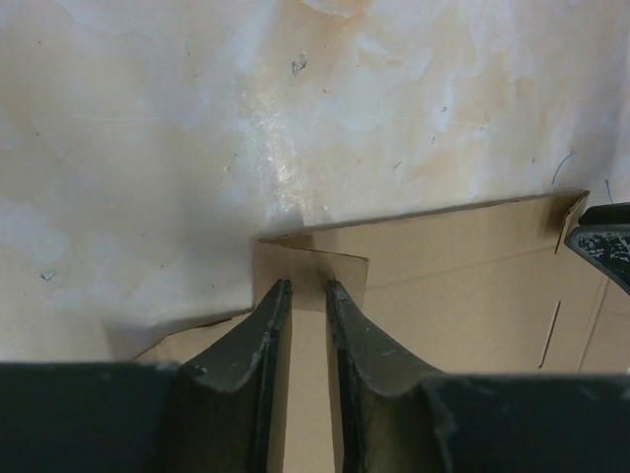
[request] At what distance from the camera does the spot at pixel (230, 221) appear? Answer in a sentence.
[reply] The picture puts the spot at pixel (230, 221) at a depth of 5.7 inches.
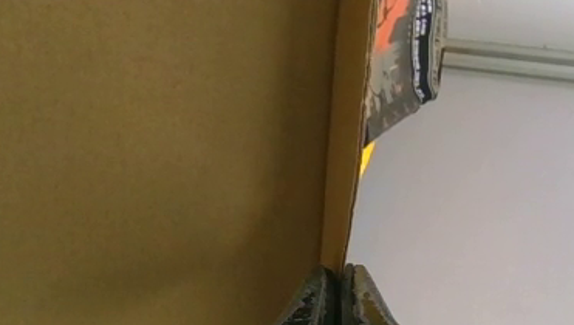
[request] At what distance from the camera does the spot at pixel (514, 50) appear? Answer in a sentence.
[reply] The picture puts the spot at pixel (514, 50) at a depth of 29.5 inches.
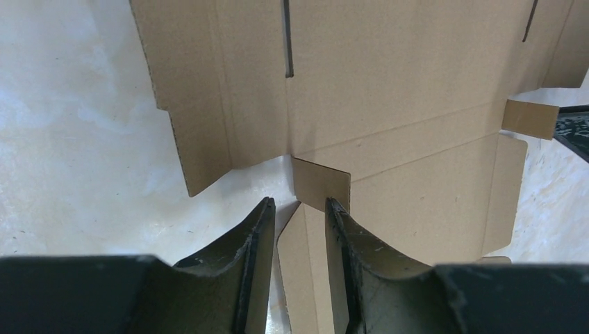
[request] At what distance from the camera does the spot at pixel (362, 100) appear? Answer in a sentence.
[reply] The picture puts the spot at pixel (362, 100) at a depth of 6.8 inches.
